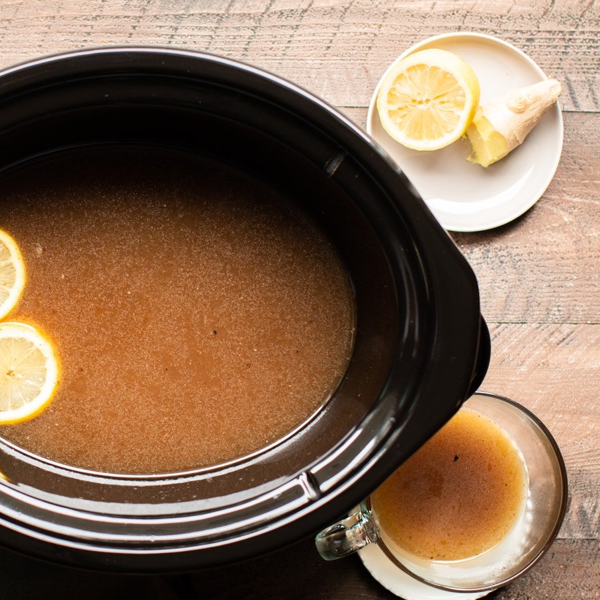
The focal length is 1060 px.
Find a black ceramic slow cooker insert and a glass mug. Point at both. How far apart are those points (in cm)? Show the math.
Black ceramic slow cooker insert: at (232, 134), depth ≈ 56.4 cm
Glass mug: at (512, 544), depth ≈ 60.1 cm
Difference in the image plane ≈ 27.8 cm
Depth difference = 60.1 - 56.4 = 3.7 cm
Distance = sqrt(difference in the image plane^2 + depth difference^2) = sqrt(27.8^2 + 3.7^2) = 28.0 cm
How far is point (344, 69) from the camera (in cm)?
62.5
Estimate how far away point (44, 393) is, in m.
0.603
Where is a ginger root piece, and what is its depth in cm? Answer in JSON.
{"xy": [509, 120], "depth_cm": 60.4}
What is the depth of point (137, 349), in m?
0.604
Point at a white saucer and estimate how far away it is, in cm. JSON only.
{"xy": [450, 167], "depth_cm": 62.4}
